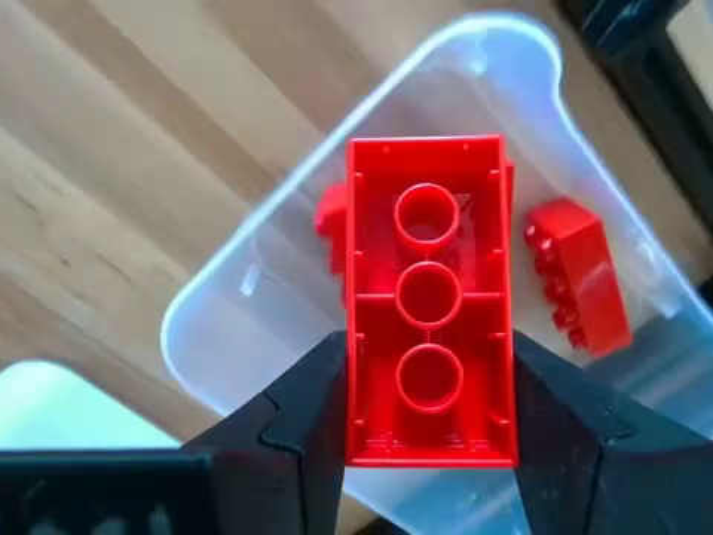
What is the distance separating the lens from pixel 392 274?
4.13 inches

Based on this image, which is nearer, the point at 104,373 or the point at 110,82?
the point at 110,82

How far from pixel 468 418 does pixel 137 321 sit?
185mm

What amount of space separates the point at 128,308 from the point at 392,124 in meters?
0.147

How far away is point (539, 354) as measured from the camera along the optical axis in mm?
90

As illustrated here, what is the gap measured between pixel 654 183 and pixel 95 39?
23.6 centimetres

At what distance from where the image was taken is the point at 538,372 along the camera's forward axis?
0.081m

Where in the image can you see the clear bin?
(251,299)

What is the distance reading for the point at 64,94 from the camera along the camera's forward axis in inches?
7.43

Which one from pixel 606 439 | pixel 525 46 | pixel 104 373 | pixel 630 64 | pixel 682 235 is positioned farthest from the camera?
pixel 104 373

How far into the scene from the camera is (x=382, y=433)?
0.099 metres

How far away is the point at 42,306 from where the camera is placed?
0.227 metres

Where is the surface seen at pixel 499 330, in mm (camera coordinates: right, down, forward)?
(28, 12, 93)

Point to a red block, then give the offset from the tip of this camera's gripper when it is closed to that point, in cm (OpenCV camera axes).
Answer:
(427,299), offset (-0.1, -1.3, -1.1)

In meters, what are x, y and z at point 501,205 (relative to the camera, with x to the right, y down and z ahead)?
(0.029, -0.012, 0.095)

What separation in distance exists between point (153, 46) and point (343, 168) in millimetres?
84

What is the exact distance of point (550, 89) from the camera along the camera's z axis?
0.133 m

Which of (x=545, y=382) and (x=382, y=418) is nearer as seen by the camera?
(x=545, y=382)

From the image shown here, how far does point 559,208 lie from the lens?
0.652ft
